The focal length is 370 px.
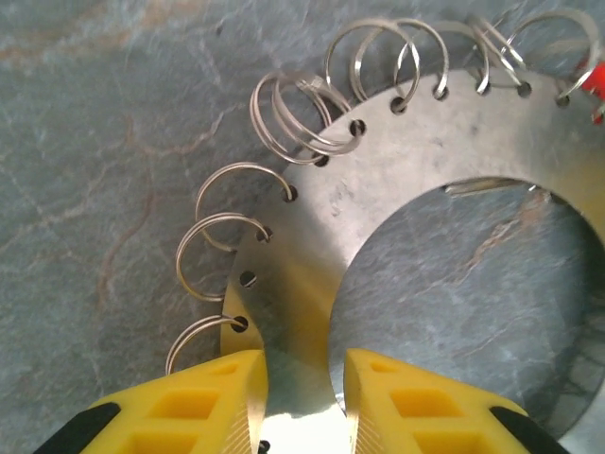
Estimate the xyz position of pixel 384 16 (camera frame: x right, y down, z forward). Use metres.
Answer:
(0.023, -0.055, 0.097)

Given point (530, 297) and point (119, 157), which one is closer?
point (119, 157)

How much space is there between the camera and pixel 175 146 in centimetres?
8.8

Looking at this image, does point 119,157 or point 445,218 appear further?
point 445,218

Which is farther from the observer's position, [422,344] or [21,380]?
[422,344]

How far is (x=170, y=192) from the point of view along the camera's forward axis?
8.9cm

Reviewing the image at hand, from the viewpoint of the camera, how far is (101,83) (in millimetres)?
83

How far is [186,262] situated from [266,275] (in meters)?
0.02

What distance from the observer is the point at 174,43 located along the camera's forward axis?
86 millimetres

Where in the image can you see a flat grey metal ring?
(425,142)

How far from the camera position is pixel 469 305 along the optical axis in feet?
0.36

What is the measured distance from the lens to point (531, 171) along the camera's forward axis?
0.10 metres

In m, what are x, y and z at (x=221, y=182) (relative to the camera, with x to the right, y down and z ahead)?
(-0.019, -0.011, 0.091)

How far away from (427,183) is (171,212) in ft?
0.21

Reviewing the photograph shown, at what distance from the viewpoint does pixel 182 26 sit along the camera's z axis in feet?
0.28

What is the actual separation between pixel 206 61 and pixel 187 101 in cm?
1.0

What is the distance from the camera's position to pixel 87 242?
0.09m

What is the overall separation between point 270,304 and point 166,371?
0.03 metres
